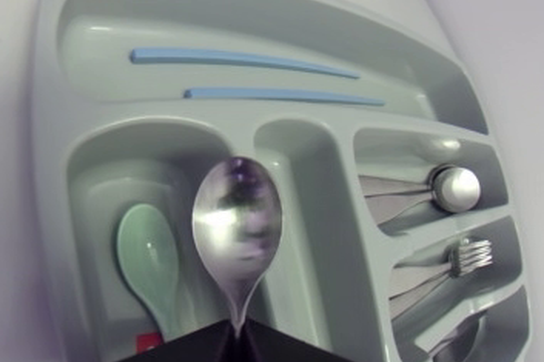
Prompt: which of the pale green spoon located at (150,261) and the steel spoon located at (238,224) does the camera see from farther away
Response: pale green spoon

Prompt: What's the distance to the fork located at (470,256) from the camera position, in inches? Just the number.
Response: 10.3

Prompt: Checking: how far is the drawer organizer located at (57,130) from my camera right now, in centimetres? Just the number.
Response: 9.6

